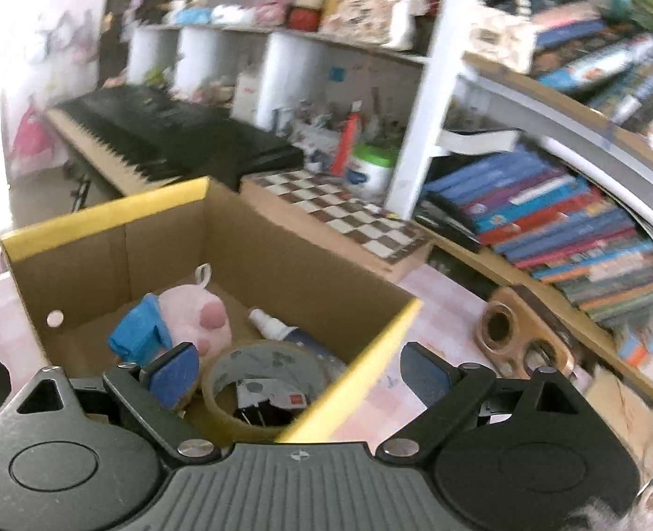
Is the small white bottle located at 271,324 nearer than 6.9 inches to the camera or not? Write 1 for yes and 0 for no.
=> 0
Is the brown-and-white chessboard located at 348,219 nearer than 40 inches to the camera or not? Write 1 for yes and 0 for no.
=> 1
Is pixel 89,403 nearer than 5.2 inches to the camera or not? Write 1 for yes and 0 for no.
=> 1
